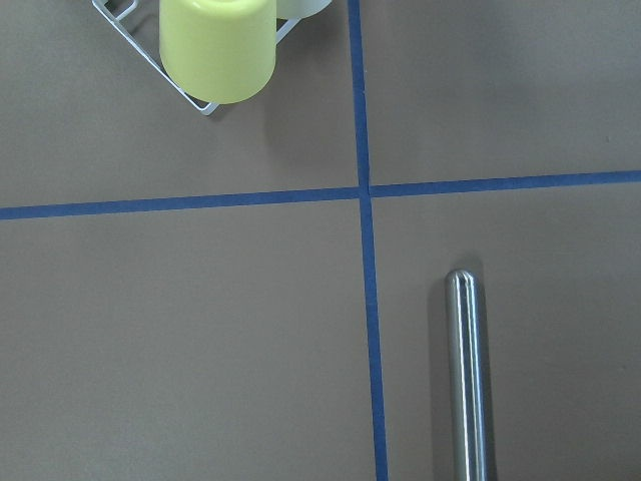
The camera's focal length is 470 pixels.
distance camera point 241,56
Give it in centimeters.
26.7 cm.
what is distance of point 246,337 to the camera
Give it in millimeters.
387 mm.
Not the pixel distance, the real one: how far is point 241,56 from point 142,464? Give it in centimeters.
33.1 cm.
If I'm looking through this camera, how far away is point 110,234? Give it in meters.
0.389 m.
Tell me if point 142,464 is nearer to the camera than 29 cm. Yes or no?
No.
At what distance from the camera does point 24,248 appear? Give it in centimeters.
38.9 cm.
